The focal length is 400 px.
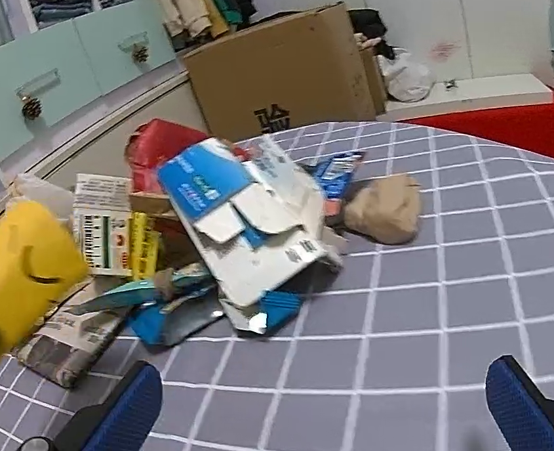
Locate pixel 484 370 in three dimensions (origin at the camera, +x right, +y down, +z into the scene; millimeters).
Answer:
(87, 61, 147)

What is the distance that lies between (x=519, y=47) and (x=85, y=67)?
5.168 ft

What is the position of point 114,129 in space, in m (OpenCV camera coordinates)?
(-0.391, -0.229, 0.895)

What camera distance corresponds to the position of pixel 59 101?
845 millimetres

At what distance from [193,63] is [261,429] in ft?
3.662

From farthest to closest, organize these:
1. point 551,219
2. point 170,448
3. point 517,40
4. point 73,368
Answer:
point 517,40, point 73,368, point 551,219, point 170,448

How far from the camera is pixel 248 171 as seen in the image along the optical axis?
243 millimetres

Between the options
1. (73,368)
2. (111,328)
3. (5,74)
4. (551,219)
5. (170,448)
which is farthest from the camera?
(5,74)

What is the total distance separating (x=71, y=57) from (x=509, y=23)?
1.560 meters

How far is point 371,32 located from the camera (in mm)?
1392

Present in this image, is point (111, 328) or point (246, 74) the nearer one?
point (111, 328)

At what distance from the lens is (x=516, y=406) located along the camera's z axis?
0.080 m

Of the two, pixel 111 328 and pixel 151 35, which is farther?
pixel 151 35

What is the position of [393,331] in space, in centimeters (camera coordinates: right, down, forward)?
(5.6, 5.1, 18.6)

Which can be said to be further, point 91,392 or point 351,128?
point 351,128

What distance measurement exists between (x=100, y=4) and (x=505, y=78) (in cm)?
150.9

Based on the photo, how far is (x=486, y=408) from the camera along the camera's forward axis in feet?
0.433

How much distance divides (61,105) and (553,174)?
0.980 metres

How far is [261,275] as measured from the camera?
213 mm

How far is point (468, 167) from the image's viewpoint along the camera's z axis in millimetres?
285

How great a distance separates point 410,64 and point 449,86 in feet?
0.667

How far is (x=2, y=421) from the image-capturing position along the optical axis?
22.2cm

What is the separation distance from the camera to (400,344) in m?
0.177
